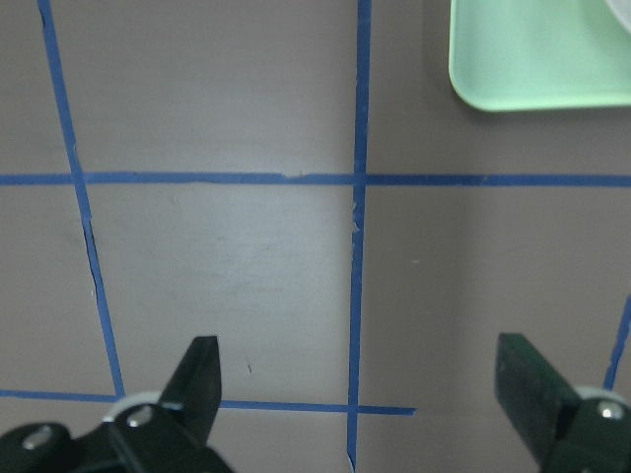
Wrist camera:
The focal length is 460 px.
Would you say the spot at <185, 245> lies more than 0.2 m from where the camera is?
yes
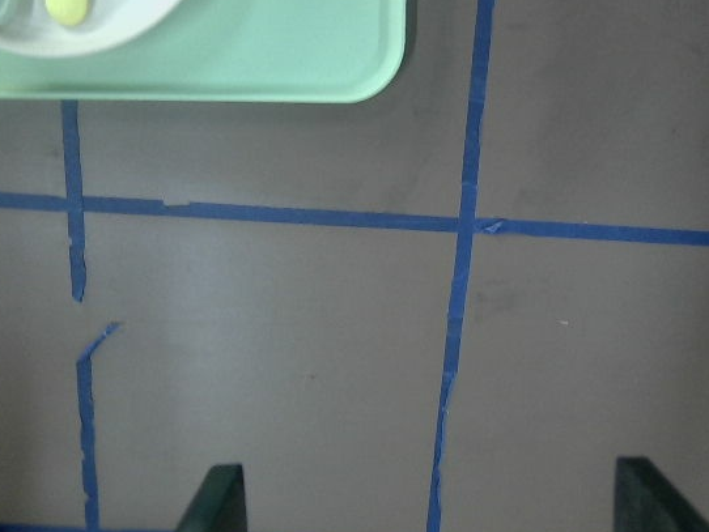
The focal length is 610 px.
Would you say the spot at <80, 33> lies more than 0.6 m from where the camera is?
no
